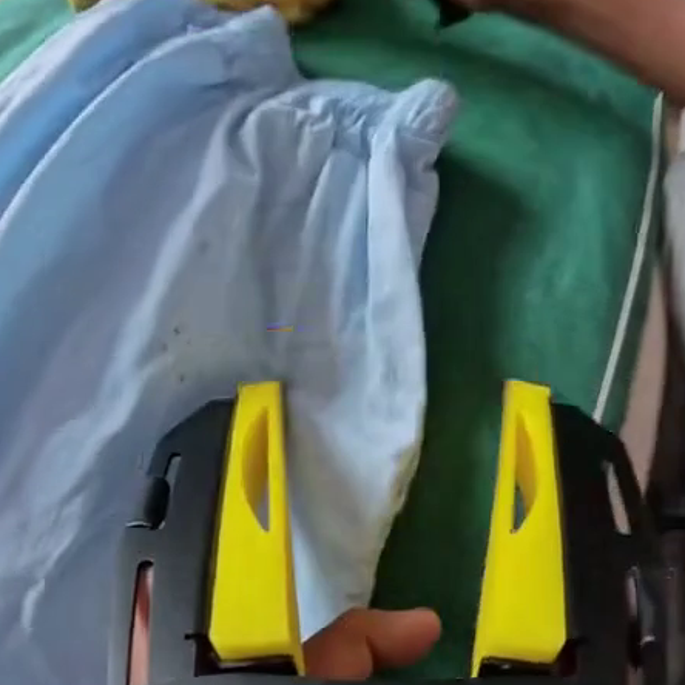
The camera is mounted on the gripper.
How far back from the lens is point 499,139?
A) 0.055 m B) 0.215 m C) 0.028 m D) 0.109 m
B
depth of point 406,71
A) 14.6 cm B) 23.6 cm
B
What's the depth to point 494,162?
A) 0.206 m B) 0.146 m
A
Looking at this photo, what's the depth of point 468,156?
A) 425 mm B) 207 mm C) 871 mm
B
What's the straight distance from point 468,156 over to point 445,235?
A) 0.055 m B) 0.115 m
A
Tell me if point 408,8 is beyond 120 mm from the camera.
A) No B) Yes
B
